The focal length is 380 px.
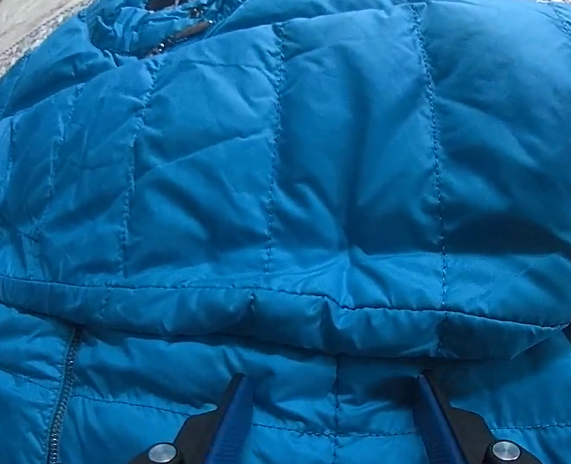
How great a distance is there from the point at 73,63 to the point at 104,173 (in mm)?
142

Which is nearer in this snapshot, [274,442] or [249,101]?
[274,442]

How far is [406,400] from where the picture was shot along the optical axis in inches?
4.12

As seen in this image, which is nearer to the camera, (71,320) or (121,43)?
(71,320)

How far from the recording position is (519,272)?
98mm

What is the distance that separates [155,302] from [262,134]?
3.02 inches

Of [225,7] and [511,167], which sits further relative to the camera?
[225,7]

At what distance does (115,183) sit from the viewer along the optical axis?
0.159 meters

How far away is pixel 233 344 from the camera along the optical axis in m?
0.123

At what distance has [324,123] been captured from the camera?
0.463 ft

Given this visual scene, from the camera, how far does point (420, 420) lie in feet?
0.312

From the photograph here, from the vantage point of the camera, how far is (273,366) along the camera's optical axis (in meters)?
0.118

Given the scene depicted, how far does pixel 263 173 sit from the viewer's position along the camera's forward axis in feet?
0.472

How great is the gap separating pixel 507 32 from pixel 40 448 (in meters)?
0.272

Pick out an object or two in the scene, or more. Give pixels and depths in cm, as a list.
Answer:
- blue quilted puffer jacket (308,160): 14.0 cm

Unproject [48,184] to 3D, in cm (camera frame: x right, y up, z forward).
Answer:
(-13.2, 3.0, 17.7)

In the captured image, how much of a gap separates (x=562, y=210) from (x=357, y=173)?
72 mm

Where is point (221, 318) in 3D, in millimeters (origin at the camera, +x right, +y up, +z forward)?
(-22, -28, 122)
